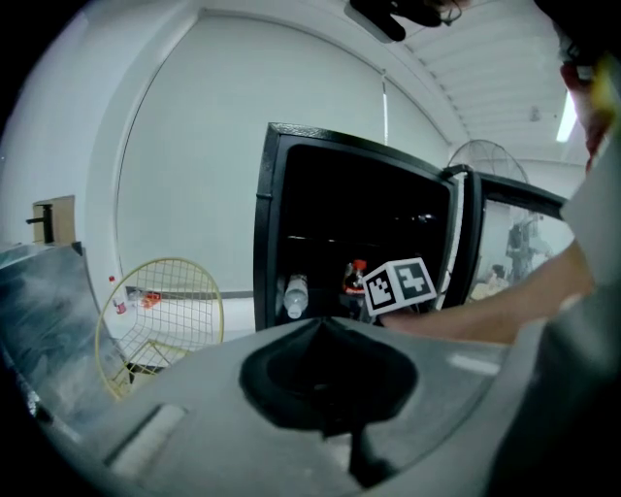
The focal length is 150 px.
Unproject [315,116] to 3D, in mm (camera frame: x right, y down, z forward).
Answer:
(-10, -807, 737)

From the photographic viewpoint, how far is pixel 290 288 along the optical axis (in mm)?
370

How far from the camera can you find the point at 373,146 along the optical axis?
193 mm

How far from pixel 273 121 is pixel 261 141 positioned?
14.2cm

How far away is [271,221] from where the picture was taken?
0.193m

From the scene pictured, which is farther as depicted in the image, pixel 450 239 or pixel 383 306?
pixel 450 239

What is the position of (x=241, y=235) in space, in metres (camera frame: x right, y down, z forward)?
(-0.397, -0.055, 0.709)

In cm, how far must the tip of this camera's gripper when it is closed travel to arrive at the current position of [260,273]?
12.9

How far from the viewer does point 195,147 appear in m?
0.517

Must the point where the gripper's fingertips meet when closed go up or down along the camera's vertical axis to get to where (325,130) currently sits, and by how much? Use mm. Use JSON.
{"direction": "up", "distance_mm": 222}

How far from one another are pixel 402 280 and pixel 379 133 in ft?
4.324

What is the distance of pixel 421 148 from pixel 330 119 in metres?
1.226

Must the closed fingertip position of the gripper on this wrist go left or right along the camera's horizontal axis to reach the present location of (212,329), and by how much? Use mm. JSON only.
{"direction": "left", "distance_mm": 480}

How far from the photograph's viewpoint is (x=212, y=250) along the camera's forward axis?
658 mm

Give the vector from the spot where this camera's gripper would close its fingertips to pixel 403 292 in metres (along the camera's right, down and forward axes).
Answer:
(0.104, 0.008, 0.061)

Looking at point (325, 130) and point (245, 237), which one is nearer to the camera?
point (325, 130)

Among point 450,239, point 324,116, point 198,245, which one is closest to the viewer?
point 450,239

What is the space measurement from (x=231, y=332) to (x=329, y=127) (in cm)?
126.6

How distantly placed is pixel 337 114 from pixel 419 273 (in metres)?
1.119

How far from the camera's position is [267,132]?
0.172m

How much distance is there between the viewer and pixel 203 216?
0.611 metres

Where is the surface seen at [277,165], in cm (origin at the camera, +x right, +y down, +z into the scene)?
(-5.4, -11.1, 18.2)

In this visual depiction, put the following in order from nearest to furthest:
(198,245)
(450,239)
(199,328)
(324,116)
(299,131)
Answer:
(299,131) < (450,239) < (199,328) < (198,245) < (324,116)

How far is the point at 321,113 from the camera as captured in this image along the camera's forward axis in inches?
29.39

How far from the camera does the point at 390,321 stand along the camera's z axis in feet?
0.608

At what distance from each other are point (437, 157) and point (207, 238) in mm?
2571

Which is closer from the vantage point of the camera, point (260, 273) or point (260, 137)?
point (260, 273)
